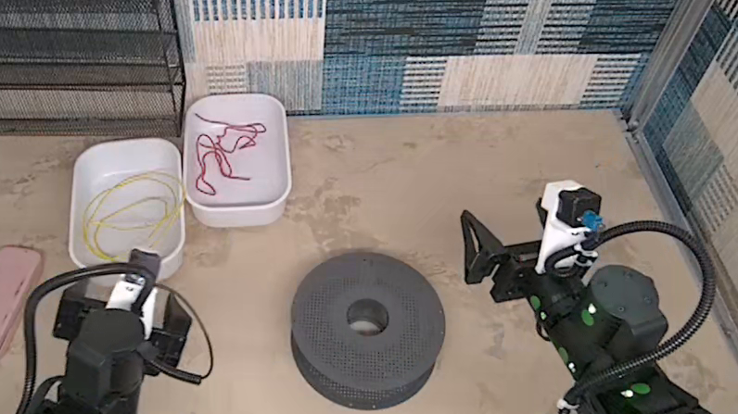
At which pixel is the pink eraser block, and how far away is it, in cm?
(7, 282), 99.7 cm
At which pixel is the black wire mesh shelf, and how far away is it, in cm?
(38, 31), 112.2 cm
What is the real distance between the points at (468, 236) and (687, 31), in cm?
65.0
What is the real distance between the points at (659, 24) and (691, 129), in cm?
17.9
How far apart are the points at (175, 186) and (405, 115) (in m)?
0.468
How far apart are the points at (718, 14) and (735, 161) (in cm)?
22.6
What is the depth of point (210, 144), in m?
1.162
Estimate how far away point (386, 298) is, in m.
0.935
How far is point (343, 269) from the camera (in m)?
0.963
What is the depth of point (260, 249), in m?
1.054
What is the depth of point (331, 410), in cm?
90.3
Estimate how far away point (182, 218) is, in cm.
102.3
